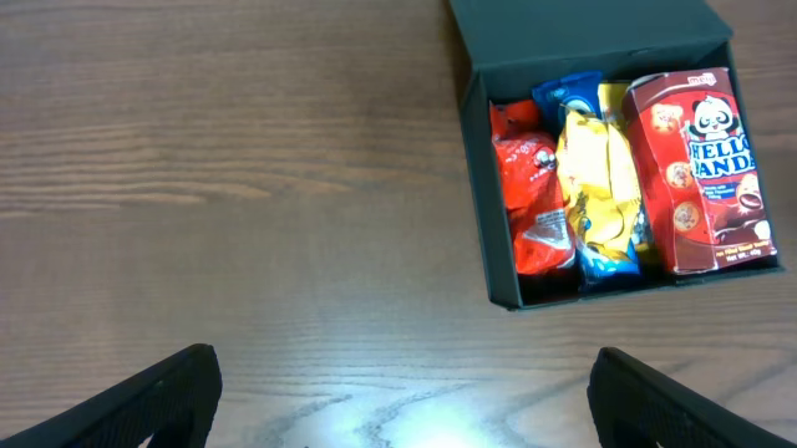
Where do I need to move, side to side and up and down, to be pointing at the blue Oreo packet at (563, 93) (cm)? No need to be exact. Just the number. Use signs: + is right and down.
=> (13, -2)
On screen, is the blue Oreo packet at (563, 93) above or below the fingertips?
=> above
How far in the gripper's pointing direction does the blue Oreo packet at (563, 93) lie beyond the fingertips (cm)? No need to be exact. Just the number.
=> 27
